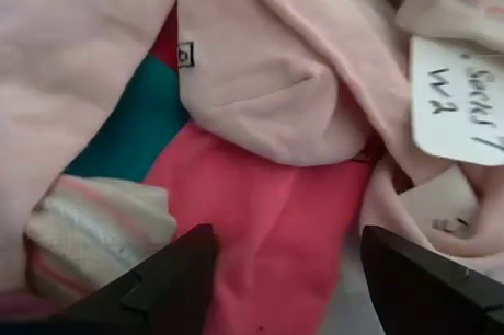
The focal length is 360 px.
Prompt: In the camera image, which one lacks the other on its right side: the handwritten white tag at (469,125) or the bright pink sock at (279,208)?
Response: The handwritten white tag

Prompt: Viewing this image upside down (turned, not mirrored), which side of the handwritten white tag at (469,125) is the bright pink sock at (279,208) on, right or left?
Response: Right

Prompt: To set a sponge in the opposite half of the image from the part of the pale pink garment at (16,85), should the robot put it in the right or left half?
Response: Right

